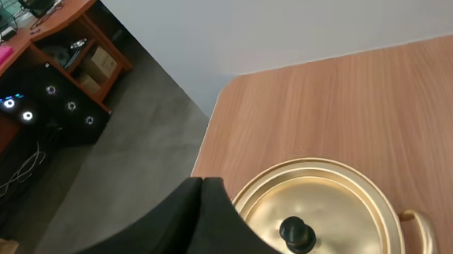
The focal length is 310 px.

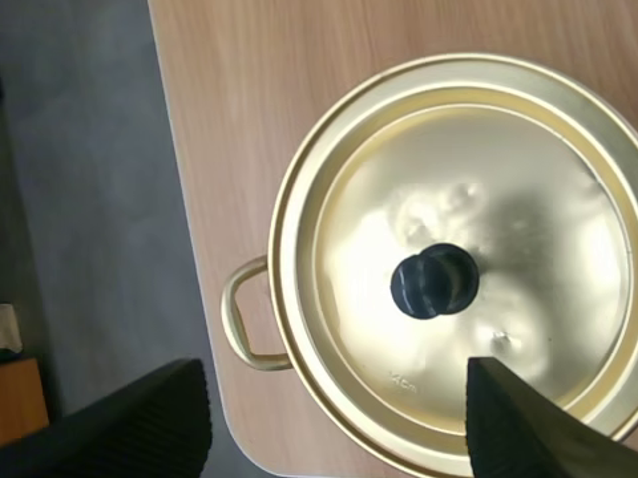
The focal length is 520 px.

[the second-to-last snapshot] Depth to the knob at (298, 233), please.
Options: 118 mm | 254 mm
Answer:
254 mm
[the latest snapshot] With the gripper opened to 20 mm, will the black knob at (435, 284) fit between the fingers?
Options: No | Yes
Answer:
No
